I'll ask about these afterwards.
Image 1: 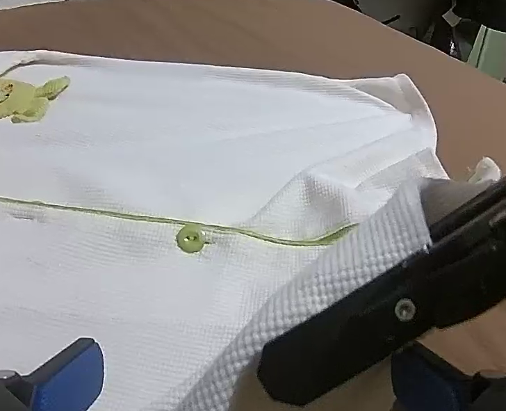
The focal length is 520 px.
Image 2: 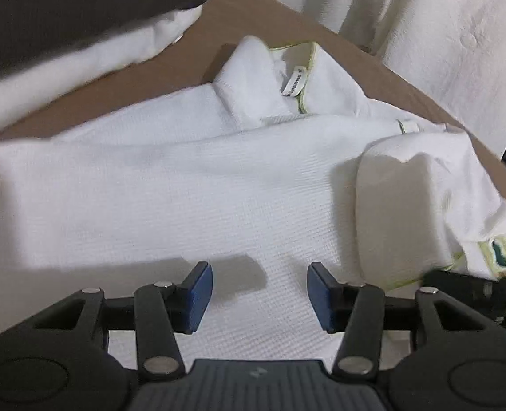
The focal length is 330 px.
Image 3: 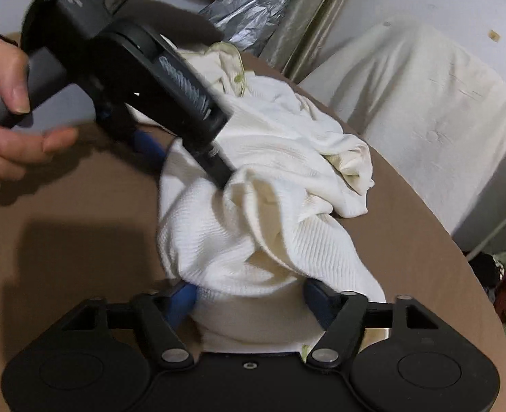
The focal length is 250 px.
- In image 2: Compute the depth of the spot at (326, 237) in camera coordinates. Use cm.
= 23.3
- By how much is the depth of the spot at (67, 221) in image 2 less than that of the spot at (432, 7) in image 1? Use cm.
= 201.9
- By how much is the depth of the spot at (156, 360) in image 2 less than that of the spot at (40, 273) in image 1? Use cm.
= 22.1
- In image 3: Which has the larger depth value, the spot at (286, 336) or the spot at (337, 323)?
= spot at (286, 336)
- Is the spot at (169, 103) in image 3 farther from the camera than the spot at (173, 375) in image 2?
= Yes
